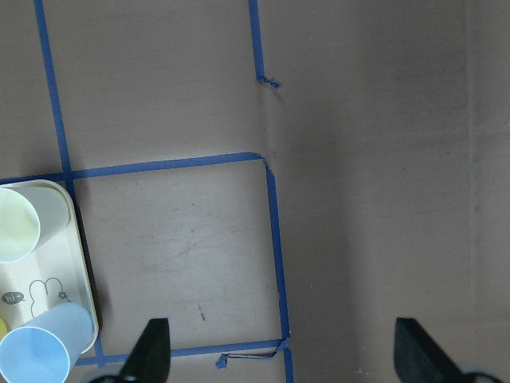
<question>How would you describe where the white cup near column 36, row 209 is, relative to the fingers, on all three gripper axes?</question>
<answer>Left 236 mm, up 17 mm, forward 212 mm</answer>
